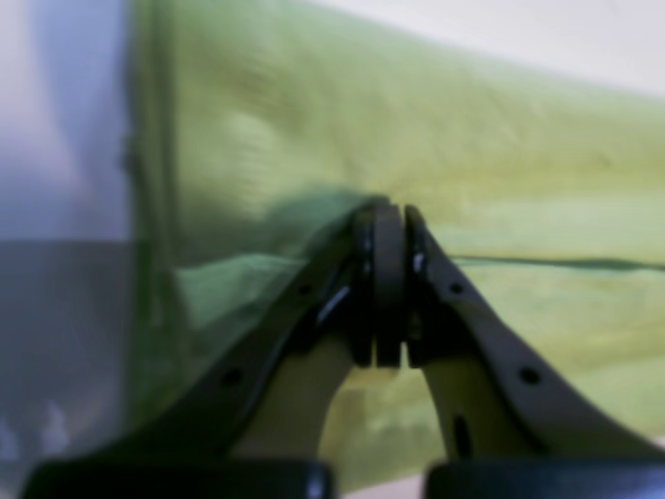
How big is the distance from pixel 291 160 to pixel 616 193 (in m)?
0.123

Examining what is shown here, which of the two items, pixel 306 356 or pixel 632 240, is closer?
pixel 306 356

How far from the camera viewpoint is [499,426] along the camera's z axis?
57 millimetres

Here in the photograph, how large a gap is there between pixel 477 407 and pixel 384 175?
7.9 centimetres

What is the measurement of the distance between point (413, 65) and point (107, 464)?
4.63 inches

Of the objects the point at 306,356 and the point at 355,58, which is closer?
the point at 306,356

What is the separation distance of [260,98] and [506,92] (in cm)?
7.8

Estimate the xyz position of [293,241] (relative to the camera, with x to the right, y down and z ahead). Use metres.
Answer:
(-0.011, -0.002, 0.117)

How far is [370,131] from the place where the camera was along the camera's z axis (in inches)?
4.68

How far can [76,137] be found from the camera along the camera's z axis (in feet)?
0.330

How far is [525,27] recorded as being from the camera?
0.374ft

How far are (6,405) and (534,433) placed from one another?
5.26 inches

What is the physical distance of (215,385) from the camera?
0.064 metres

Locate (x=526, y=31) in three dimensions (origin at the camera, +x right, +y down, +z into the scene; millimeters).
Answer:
(63, -71, 114)

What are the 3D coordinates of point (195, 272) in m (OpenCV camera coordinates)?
(-0.038, 0.006, 0.113)

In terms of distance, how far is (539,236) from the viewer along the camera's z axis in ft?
0.436

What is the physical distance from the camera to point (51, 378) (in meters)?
0.114

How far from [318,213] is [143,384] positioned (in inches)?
2.80

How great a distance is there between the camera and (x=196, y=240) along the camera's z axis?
113 mm

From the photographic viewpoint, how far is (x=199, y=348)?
113 mm

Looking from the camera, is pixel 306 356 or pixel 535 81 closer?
pixel 306 356
